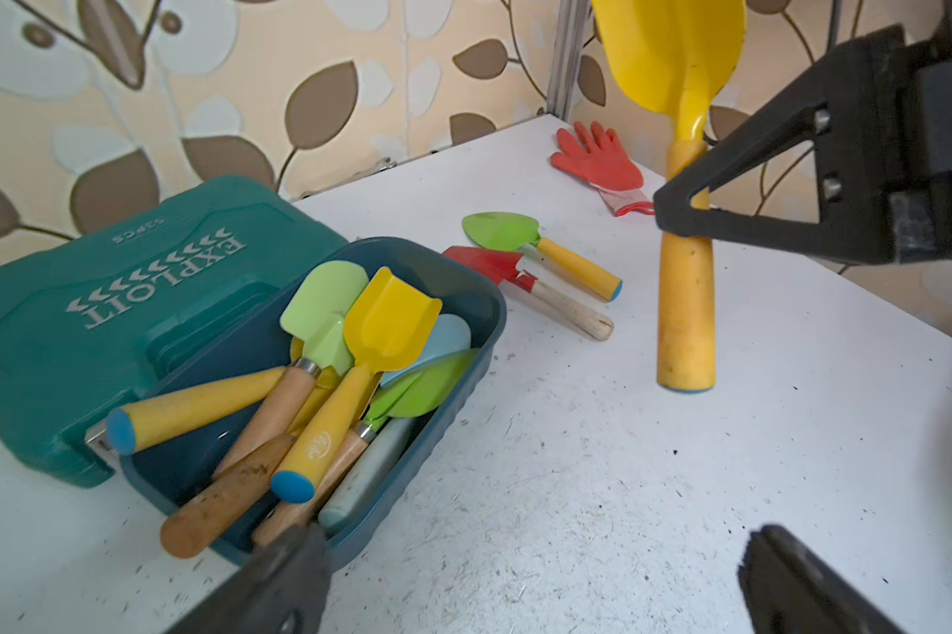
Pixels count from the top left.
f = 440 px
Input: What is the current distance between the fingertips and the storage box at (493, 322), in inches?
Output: Distance is 11.4 in.
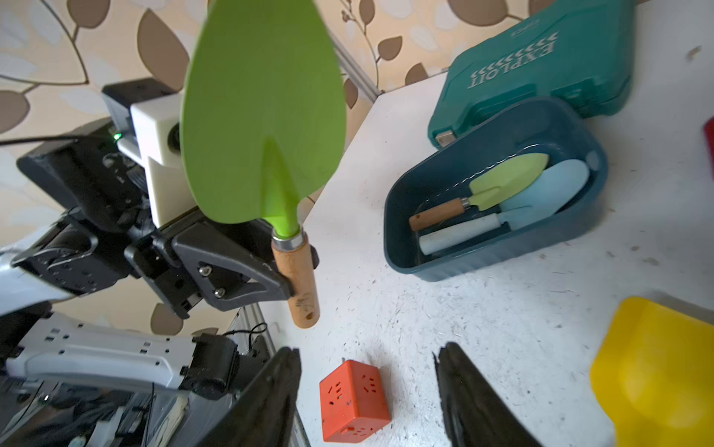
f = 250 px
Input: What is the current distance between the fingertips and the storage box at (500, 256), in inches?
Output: Distance is 9.0 in.
